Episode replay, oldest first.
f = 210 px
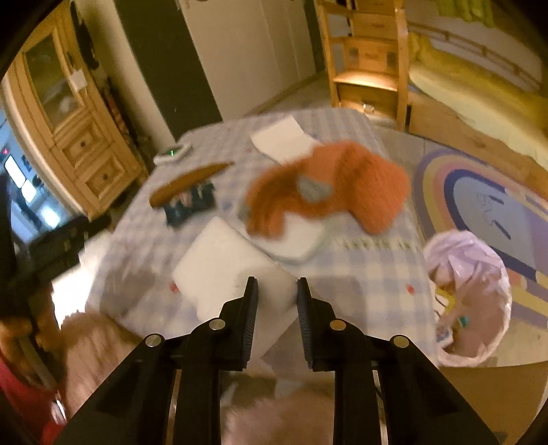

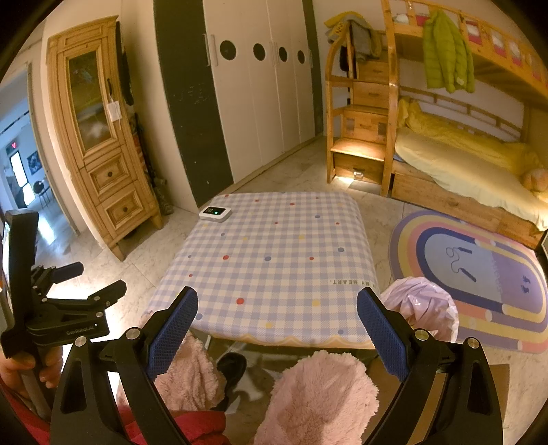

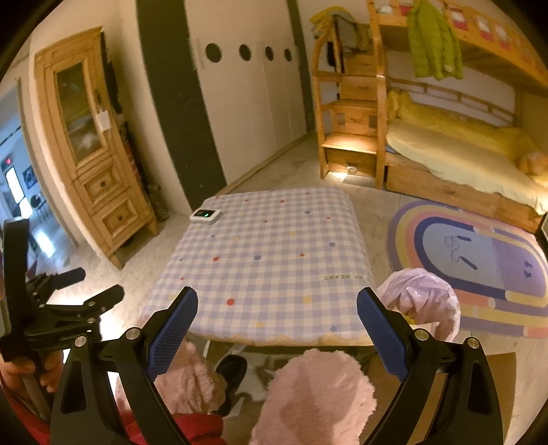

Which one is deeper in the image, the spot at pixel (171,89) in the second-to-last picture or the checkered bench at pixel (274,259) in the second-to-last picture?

The spot at pixel (171,89) in the second-to-last picture.

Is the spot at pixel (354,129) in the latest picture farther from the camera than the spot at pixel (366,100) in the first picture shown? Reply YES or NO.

YES.

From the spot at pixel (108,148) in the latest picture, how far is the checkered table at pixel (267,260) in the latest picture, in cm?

118.1 cm.

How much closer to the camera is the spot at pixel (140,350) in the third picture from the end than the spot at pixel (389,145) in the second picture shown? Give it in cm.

110.0 cm.

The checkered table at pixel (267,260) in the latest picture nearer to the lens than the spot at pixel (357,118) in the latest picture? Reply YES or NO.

YES.

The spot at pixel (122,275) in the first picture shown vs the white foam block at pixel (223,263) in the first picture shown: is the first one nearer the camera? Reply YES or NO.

NO.

